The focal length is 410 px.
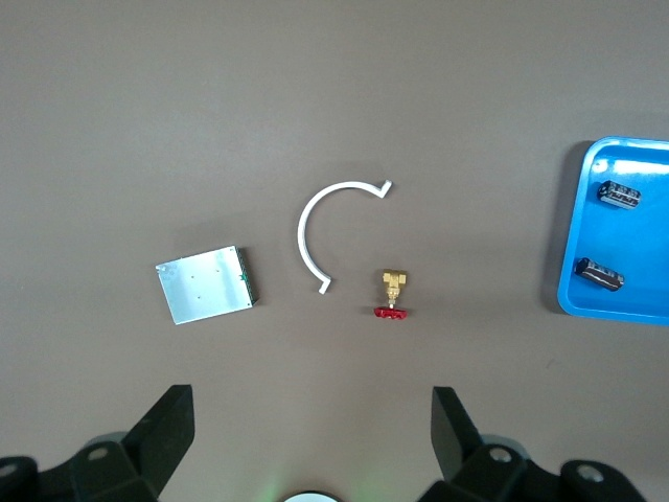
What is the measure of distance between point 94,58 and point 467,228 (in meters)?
0.624

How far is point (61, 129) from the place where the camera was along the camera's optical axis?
627 mm

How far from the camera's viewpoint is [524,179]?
607mm

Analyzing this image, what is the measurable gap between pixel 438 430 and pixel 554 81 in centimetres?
60.8

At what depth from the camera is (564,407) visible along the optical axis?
0.663m

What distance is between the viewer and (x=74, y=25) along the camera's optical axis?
0.601m

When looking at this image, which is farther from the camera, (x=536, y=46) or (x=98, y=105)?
(x=98, y=105)

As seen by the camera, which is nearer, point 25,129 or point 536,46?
point 536,46

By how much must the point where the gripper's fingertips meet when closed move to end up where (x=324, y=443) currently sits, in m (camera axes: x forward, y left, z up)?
(0.530, 0.013, -0.262)

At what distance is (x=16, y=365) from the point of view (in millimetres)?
698

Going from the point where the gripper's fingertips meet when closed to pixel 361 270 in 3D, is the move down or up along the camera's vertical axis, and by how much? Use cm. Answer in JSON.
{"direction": "up", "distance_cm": 3.9}

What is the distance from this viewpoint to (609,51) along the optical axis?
572mm

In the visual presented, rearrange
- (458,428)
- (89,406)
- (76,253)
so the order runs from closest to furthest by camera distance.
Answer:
(458,428)
(76,253)
(89,406)

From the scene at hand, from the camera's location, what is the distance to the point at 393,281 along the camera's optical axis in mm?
615

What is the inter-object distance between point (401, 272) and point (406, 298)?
0.043 meters

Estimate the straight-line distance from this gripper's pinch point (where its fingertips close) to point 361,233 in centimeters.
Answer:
48.0

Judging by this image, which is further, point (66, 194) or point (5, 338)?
point (5, 338)

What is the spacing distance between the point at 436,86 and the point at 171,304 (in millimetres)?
520

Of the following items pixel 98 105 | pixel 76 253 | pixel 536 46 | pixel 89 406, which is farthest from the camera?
pixel 89 406

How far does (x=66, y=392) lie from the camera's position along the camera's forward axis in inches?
27.63

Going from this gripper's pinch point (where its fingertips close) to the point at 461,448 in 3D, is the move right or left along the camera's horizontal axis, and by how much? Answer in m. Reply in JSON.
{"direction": "right", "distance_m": 0.045}

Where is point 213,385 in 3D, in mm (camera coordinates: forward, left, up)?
(687, 211, -221)

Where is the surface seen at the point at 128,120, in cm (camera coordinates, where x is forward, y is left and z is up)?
(62.0, 32.4, 20.8)

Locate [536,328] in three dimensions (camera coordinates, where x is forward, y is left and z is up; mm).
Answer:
(644, -318, -117)

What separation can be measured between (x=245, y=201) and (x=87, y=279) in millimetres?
300

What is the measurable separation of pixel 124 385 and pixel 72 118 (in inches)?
17.51

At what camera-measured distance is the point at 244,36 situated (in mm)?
592
